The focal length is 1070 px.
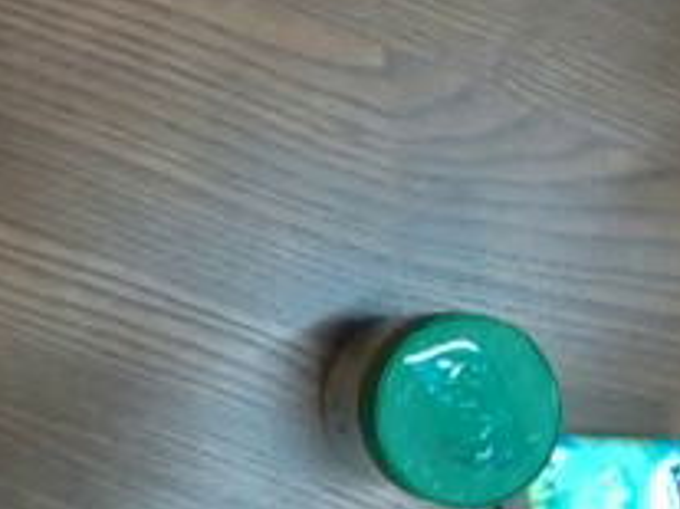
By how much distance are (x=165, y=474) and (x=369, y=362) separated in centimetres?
10.3

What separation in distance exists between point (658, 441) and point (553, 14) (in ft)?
0.607

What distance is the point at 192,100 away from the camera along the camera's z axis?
0.431m

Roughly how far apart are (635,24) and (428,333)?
200mm

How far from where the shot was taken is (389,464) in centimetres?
34.9

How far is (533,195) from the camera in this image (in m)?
0.459

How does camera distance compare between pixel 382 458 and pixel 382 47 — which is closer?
pixel 382 458

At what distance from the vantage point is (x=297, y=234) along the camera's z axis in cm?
43.5

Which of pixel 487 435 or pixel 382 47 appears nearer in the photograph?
pixel 487 435

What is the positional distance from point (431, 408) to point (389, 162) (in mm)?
130

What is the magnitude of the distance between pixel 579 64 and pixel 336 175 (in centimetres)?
11.8

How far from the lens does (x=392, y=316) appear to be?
0.441 m

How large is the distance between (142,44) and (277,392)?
5.89 inches

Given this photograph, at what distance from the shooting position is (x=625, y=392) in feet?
1.507

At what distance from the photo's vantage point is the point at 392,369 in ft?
1.148

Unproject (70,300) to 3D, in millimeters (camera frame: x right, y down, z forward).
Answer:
(-106, 18, 414)

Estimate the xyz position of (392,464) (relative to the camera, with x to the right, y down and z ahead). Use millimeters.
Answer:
(17, 69, 348)

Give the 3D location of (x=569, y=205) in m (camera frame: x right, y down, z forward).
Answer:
(0.097, -0.020, 0.462)

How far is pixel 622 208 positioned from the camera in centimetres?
46.7

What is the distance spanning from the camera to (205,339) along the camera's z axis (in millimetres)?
423
